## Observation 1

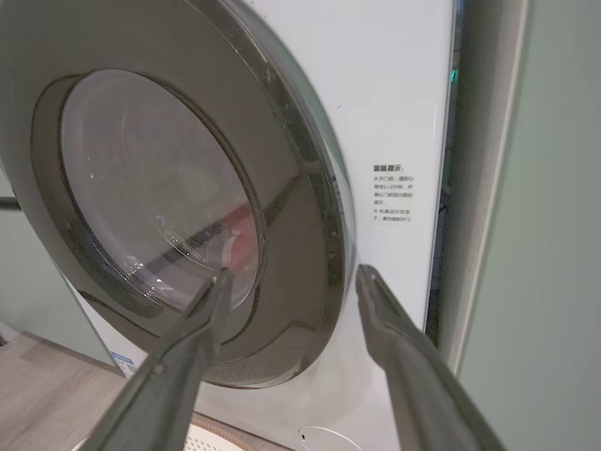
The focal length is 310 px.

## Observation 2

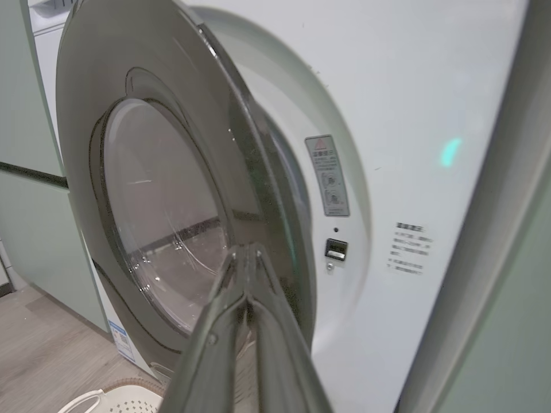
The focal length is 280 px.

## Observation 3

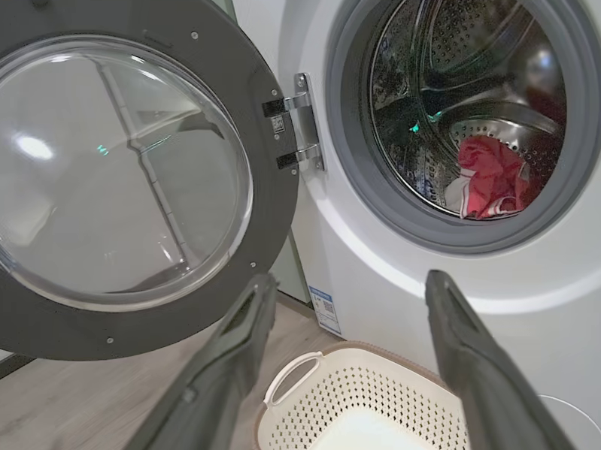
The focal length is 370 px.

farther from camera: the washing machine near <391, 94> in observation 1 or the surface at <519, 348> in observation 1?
surface at <519, 348> in observation 1

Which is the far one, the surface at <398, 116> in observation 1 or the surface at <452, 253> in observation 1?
surface at <452, 253> in observation 1

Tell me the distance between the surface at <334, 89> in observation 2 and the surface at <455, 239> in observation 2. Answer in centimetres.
15.8

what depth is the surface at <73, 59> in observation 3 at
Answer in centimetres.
37.3

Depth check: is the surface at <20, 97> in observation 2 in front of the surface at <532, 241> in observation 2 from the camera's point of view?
No.

